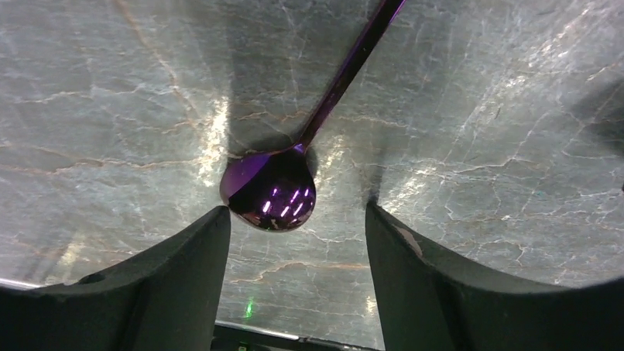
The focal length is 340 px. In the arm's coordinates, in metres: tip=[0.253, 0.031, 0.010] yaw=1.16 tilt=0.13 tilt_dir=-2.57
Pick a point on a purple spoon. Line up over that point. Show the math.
Purple spoon: at (267, 182)
Going straight down, the gripper lands at: (296, 211)
Error right in the picture ≈ -0.010 m
Error up in the picture ≈ 0.025 m
Picture right, in the arm's axes = (cos(yaw), sin(yaw)) = (cos(1.16), sin(1.16)) = (0.399, 0.917)
Picture up, in the arm's axes = (-sin(yaw), cos(yaw)) = (-0.917, 0.399)
Move = error right × picture right + error up × picture up = -0.010 × (0.399, 0.917) + 0.025 × (-0.917, 0.399) = (-0.027, 0.001) m
Target = tip + move = (0.253, 0.031) + (-0.027, 0.001) = (0.226, 0.032) m
Length of the move = √((-0.027)² + 0.001²) = 0.027 m
Lined up to begin with (within 0.02 m)? 0.027 ≥ 0.02, so no
